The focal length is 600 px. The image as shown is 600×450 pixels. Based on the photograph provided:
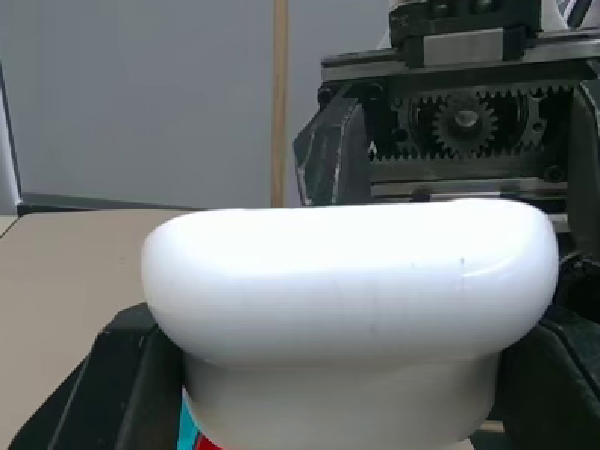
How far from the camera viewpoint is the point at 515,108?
15.5 centimetres

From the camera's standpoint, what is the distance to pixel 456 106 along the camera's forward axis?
0.520 ft

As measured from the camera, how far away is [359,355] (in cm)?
7.5

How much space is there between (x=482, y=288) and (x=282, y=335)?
0.081 ft

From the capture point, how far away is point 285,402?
0.287 feet

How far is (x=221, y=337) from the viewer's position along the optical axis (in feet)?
0.24

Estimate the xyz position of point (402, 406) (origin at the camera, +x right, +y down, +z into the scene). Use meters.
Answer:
(0.015, 0.027, 0.088)

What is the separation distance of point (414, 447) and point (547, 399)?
0.085 ft

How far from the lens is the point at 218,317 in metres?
0.07

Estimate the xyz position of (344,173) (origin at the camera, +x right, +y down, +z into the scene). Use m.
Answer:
(0.010, -0.011, 0.134)

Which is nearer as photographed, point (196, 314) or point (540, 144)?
point (196, 314)

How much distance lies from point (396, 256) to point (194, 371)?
36 millimetres

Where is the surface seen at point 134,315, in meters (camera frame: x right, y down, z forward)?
(-0.024, 0.013, 0.085)

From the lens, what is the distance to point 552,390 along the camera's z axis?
2.88 inches

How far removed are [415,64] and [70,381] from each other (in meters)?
0.13

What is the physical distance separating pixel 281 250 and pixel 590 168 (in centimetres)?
7.0

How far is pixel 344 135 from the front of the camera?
5.54 inches

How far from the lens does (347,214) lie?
0.08 meters

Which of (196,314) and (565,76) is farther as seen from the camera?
(565,76)

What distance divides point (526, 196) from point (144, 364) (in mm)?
117

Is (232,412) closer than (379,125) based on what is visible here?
Yes
